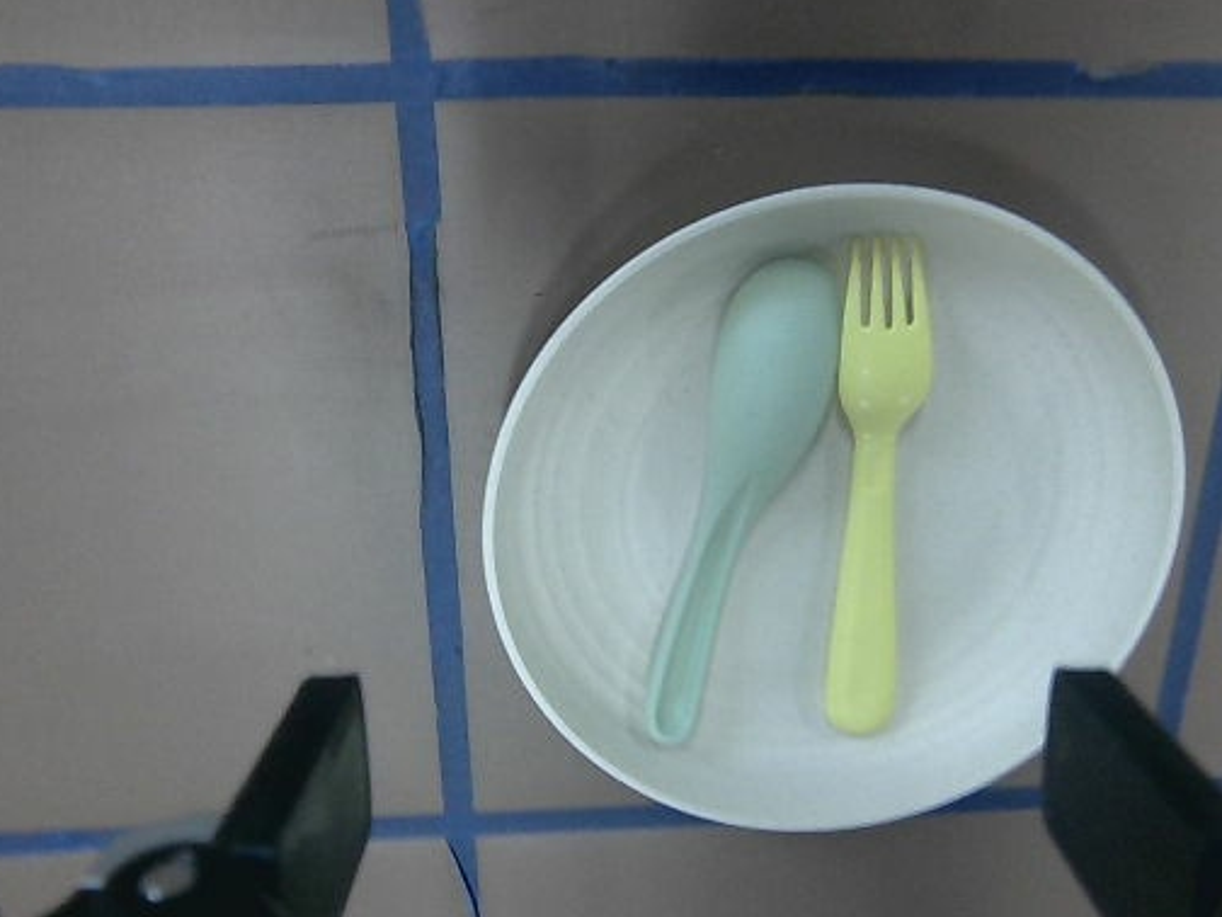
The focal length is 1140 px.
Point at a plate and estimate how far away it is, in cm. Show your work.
Position in the image: (1043, 457)
Edge pixels: (486, 507), (1181, 507)
Size in pixels = 1181 - 486 = 695 px
Actual size: about 19.5 cm
Distance from the camera = focal length * actual size / size in pixels = 1140 * 19.5 / 695 = 32.0 cm
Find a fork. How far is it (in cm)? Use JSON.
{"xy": [886, 328], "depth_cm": 30.4}
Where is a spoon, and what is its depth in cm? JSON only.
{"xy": [779, 335], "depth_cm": 30.4}
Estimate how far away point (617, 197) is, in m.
0.304
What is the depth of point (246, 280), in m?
0.304
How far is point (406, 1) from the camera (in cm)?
28.2
